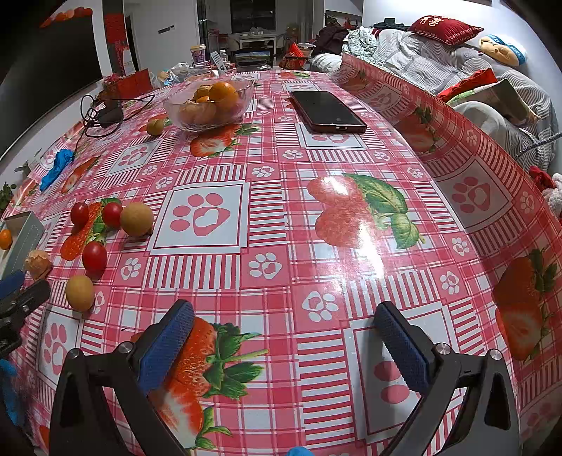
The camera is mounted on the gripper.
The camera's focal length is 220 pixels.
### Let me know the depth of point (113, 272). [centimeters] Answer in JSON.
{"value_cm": 12.2}

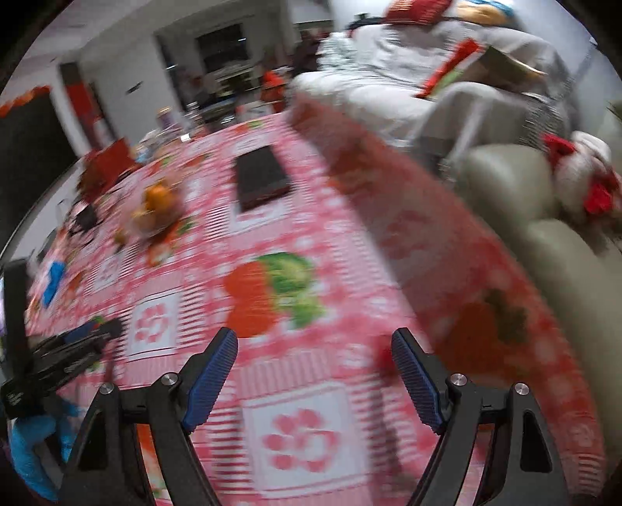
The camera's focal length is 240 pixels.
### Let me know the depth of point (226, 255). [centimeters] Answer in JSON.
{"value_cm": 22.9}

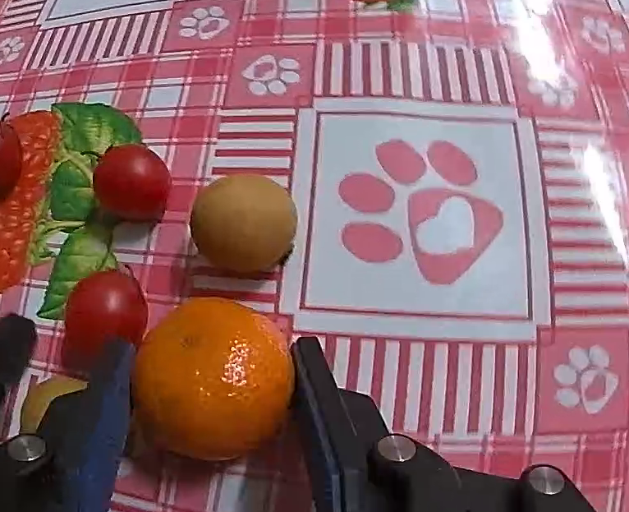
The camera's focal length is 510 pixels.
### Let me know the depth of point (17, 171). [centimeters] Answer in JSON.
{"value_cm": 15.3}

